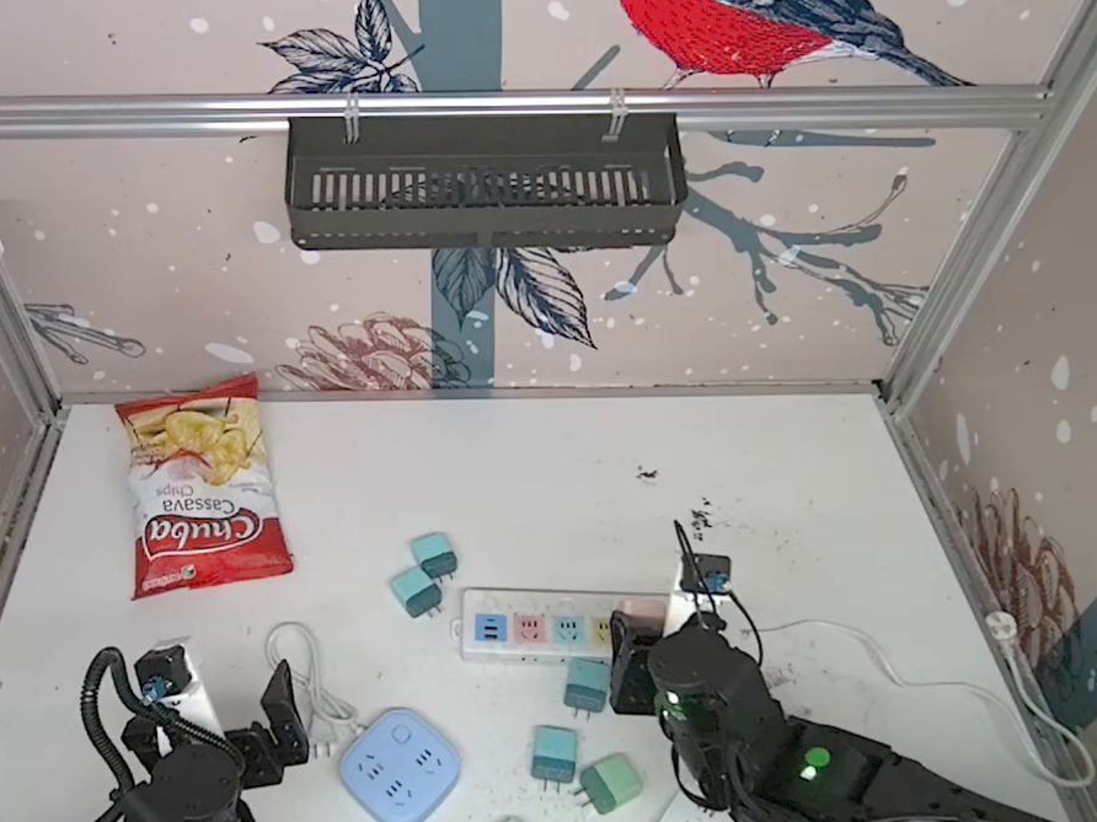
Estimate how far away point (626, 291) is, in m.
1.169
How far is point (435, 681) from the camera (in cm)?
96.8
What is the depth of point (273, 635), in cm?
98.3
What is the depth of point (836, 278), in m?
1.148
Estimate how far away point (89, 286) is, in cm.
114.5
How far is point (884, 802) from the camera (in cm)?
55.2
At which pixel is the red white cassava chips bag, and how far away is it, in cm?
(205, 511), 106.1 cm
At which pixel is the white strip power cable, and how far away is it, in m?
(761, 553), 1.068 m
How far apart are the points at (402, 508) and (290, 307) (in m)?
0.310
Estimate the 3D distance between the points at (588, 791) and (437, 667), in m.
0.208
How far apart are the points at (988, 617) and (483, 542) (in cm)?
59.1
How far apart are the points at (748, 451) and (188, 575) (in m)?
0.725
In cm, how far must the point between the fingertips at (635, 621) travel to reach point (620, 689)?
11.0
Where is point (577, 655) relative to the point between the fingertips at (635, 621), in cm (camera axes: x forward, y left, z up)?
13.1, 3.1, -5.9
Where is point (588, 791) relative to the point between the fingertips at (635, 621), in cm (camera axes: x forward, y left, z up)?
5.3, 3.3, -17.6
